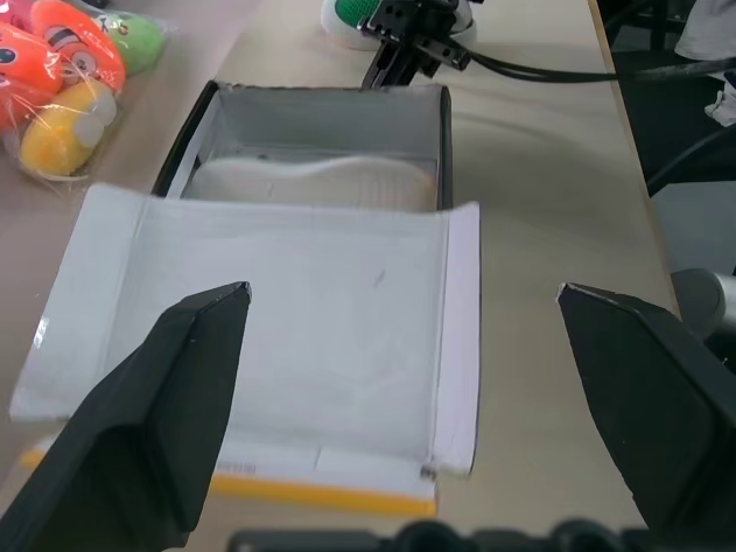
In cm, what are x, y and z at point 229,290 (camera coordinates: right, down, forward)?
(-2.9, 0.3, 9.5)

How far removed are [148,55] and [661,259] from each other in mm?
437

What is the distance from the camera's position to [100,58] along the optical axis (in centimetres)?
35.0

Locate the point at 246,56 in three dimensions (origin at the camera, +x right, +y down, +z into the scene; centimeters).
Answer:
(-11.2, -20.3, 42.0)

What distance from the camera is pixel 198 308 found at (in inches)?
3.05

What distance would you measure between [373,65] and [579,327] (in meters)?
0.291

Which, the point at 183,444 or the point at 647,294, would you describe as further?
the point at 647,294

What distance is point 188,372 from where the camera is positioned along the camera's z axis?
0.070m

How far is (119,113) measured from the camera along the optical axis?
36.1cm

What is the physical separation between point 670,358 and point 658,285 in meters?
0.254

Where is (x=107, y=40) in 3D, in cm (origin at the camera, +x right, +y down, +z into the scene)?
(-20.3, -18.4, 35.3)

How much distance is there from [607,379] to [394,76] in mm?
293

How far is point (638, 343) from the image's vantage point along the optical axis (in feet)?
0.245

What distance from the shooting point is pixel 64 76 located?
33.0 cm

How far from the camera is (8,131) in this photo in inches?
12.70

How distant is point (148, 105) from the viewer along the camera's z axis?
391mm

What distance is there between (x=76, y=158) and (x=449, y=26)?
0.283 meters

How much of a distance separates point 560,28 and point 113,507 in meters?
0.510

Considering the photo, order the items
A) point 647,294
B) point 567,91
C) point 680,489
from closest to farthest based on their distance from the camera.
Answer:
point 680,489 < point 647,294 < point 567,91

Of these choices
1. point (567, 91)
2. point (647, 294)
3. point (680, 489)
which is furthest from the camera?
point (567, 91)

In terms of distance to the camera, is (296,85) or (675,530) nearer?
(675,530)

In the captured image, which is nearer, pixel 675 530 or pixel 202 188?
pixel 675 530

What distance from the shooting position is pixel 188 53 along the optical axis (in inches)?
16.82
